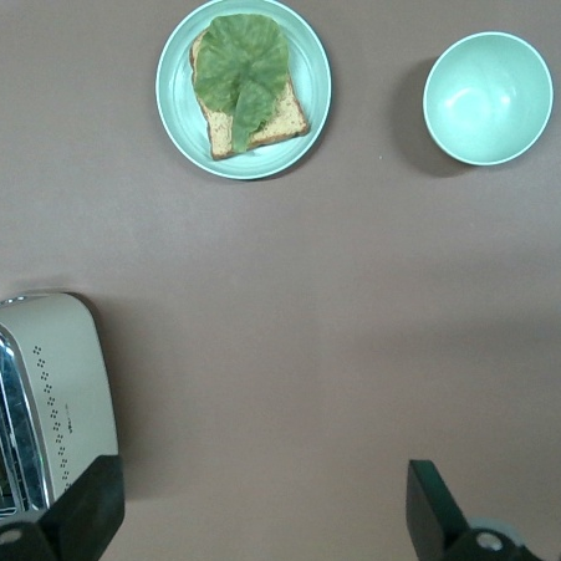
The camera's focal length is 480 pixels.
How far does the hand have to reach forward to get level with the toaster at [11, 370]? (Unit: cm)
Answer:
about 27.4 centimeters
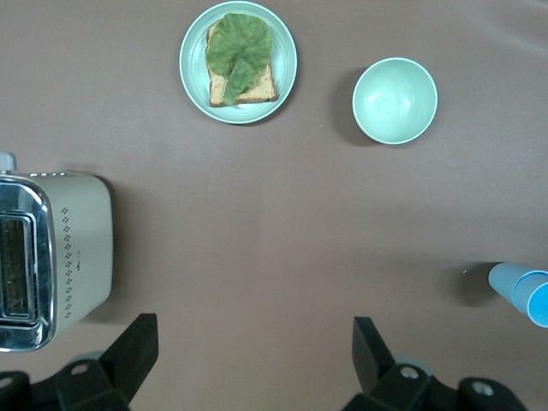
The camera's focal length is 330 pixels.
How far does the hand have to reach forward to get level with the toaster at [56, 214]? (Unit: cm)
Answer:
about 29.5 centimeters
